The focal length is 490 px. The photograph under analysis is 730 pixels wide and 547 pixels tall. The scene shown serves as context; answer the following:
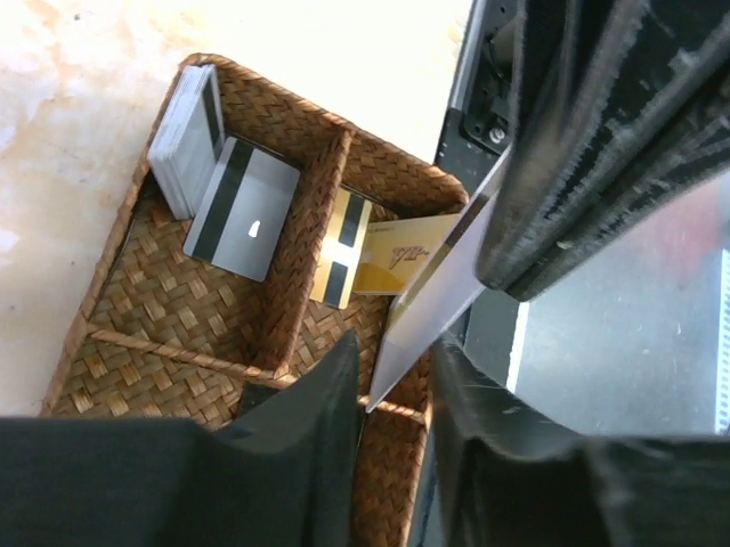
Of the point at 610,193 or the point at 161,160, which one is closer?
the point at 610,193

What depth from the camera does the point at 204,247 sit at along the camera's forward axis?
0.316 meters

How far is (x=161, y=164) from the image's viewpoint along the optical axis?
240 mm

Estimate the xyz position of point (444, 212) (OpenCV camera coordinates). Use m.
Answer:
(0.058, -0.044, 0.355)

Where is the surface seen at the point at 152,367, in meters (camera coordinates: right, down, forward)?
(-0.124, 0.055, 0.296)

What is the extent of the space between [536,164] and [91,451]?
2.98 inches

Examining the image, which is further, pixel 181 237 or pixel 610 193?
pixel 181 237

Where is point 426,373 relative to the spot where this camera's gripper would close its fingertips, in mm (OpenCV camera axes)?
(29, 43, 158)

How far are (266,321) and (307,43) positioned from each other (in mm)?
216

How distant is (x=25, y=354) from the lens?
10.59 inches

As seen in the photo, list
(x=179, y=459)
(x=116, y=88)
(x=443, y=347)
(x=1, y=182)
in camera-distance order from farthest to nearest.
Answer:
(x=116, y=88)
(x=1, y=182)
(x=443, y=347)
(x=179, y=459)

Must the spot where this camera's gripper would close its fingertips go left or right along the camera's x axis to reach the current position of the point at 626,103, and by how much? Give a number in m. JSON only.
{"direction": "right", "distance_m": 0.026}

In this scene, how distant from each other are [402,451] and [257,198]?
18.9 centimetres

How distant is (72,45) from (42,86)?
0.032m

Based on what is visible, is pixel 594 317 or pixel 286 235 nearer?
pixel 286 235

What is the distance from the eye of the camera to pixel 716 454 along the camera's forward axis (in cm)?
3.1

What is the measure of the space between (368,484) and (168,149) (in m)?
0.232

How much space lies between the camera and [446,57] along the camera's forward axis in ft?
1.459

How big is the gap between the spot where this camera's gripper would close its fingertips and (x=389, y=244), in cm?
20.6

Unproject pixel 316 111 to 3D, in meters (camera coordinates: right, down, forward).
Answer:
(-0.027, -0.093, 0.283)

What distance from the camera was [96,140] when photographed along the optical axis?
0.298 m

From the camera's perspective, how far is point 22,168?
11.00 inches

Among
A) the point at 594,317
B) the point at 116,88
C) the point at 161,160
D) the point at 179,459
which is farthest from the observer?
the point at 594,317

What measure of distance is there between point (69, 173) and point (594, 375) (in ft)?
1.541

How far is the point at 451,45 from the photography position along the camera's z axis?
0.449 m

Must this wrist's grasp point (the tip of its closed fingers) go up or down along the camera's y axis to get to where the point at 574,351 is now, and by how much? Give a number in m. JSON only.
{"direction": "down", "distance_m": 0.057}

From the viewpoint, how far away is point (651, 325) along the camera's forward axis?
1.764 feet
